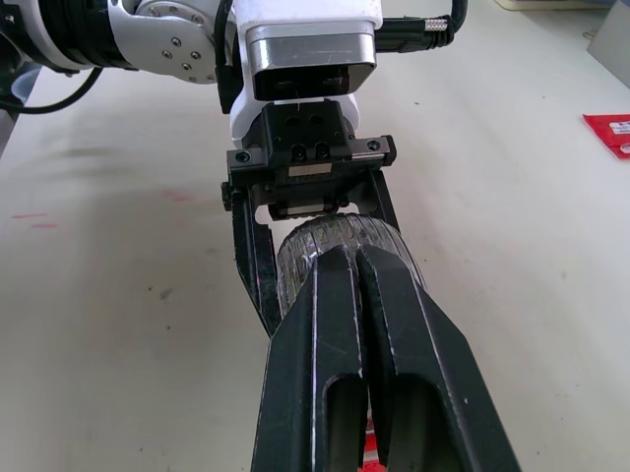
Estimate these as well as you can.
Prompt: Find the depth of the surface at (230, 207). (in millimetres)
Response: It's 170 millimetres away.

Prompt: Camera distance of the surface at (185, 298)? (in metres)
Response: I'd estimate 0.226 metres.

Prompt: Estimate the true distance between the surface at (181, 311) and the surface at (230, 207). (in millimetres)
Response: Straight line: 85 millimetres.

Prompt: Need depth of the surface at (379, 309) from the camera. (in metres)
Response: Around 0.068 metres.

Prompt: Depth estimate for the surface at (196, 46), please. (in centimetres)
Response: 19.6 centimetres from the camera.

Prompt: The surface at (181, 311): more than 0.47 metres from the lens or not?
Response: Nope

